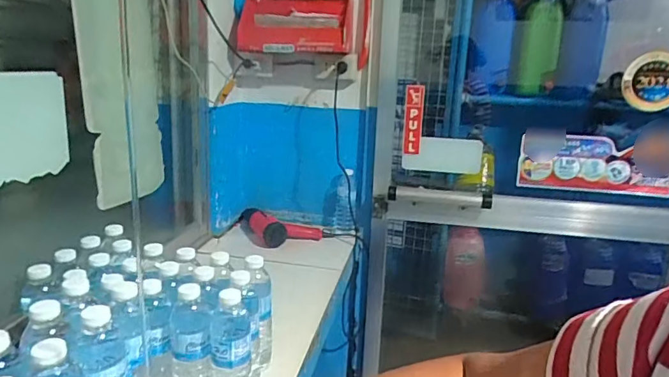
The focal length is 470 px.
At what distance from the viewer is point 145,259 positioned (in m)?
0.824

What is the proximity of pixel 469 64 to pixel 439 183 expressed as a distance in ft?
1.881

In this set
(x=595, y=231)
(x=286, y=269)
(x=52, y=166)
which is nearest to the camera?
(x=52, y=166)

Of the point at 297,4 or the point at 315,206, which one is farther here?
the point at 315,206

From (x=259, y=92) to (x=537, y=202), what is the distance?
2.876 ft

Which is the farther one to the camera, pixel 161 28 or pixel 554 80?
pixel 554 80

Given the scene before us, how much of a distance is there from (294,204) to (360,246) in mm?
248

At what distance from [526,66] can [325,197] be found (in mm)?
1324

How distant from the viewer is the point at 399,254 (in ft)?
7.575

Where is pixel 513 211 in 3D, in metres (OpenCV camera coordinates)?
(0.509, 0.064, 1.347)

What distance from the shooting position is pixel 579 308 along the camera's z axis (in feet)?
7.507

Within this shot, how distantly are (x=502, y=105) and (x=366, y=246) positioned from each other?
1.240 m

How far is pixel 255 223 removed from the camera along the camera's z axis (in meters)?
1.358

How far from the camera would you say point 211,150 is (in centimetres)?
138.0

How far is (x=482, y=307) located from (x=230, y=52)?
1788 mm

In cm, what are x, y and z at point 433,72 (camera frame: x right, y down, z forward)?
(47.6, -55.9, 228.9)

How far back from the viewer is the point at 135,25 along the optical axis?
1.165 meters

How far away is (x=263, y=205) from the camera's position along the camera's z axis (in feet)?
4.963

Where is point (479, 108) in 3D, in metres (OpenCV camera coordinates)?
(0.695, -0.382, 2.280)

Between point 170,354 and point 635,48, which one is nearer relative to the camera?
point 170,354

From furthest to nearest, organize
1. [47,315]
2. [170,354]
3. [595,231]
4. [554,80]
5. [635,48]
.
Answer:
[554,80] > [635,48] > [595,231] > [170,354] > [47,315]

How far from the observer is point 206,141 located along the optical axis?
136.2cm

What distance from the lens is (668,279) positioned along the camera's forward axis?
134.7cm
